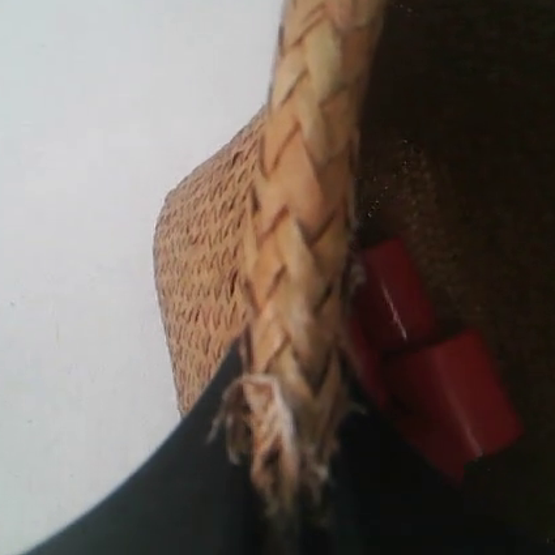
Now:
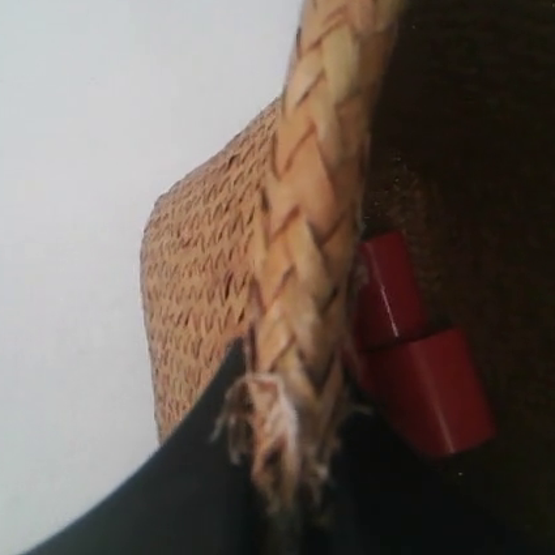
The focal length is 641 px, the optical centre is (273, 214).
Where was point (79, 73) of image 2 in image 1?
[133, 47]
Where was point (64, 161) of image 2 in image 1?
[124, 124]
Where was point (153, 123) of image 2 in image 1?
[205, 89]
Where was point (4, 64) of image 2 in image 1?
[65, 41]
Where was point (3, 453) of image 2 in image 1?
[82, 380]
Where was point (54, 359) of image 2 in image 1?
[124, 298]
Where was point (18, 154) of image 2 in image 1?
[82, 119]
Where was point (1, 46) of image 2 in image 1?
[62, 26]
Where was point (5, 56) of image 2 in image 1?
[66, 35]
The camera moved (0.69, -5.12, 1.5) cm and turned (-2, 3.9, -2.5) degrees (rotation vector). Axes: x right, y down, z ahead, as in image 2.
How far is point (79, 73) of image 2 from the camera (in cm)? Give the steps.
Match in image 1: (133, 47)
Lens distortion: small
With the camera's turn undone = (133, 47) rotated by (2, -3.9, 2.5) degrees = (93, 13)
Parallax in y = 13 - 73 = -60 px
Pixels from centre = 13 - 214 = -201 px
Depth = (focal length × move down - pixels from centre × move ahead) / parallax = (641 × (-5.12) - (-201) × 1.5) / (-60) = (-3281.92 - (-301.5)) / (-60) = -2980.42 / (-60) = 49.7 cm
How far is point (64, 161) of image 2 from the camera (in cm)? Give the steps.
Match in image 1: (124, 124)
Lens distortion: small
With the camera's turn undone = (124, 124) rotated by (2, -3.9, 2.5) degrees = (81, 92)
Parallax in y = 92 - 161 = -69 px
Pixels from centre = 92 - 214 = -122 px
Depth = (focal length × move down - pixels from centre × move ahead) / parallax = (641 × (-5.12) - (-122) × 1.5) / (-69) = (-3281.92 - (-183)) / (-69) = -3098.92 / (-69) = 44.9 cm
